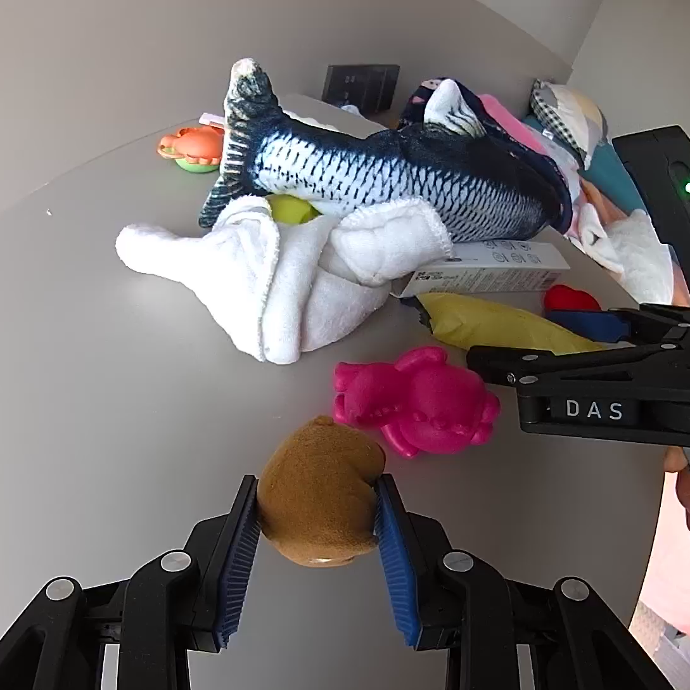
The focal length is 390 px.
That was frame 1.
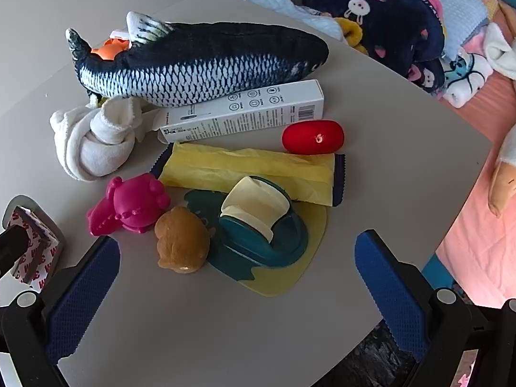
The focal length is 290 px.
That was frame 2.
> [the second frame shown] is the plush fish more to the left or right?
left
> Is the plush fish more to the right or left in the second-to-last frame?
right
